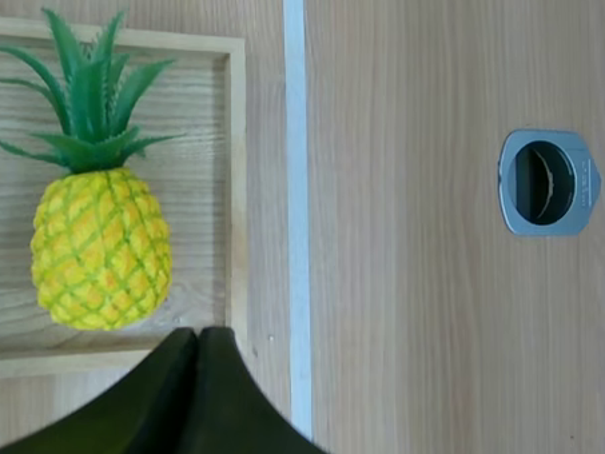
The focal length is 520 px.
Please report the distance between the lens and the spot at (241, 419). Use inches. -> The camera is 2.9 inches from the spot at (241, 419).
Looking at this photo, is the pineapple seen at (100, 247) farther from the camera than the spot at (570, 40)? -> nope
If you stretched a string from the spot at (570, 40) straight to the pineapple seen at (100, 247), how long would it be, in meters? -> Around 0.335 meters, point to point.
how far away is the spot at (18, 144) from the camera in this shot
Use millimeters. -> Close to 234 millimeters.
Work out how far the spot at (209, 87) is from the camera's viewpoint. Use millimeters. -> 264 millimeters from the camera.
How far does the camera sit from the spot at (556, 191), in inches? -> It's 14.1 inches away.
